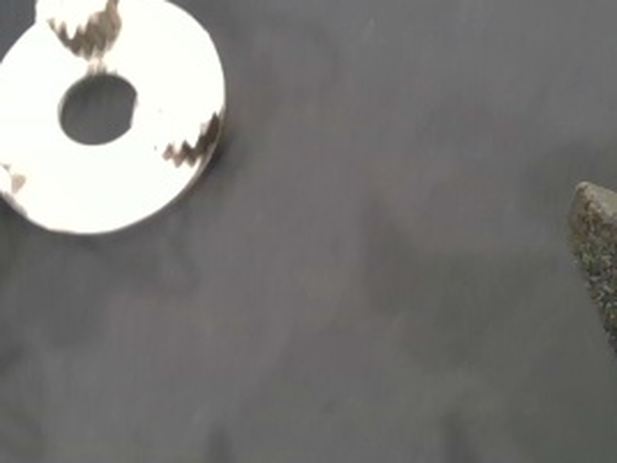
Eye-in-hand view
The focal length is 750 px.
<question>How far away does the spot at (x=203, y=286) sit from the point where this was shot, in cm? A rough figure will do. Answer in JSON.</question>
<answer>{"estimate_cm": 37}</answer>
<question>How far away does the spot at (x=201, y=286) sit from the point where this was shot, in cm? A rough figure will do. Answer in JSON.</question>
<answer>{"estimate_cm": 37}</answer>
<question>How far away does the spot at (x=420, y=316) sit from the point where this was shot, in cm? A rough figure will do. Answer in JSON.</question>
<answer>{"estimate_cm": 36}</answer>
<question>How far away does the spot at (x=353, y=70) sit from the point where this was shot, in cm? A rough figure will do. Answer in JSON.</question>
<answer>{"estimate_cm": 40}</answer>
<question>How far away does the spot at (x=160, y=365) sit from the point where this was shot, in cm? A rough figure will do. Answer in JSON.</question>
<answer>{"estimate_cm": 36}</answer>
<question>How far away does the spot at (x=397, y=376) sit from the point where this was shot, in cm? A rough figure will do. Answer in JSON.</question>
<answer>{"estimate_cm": 35}</answer>
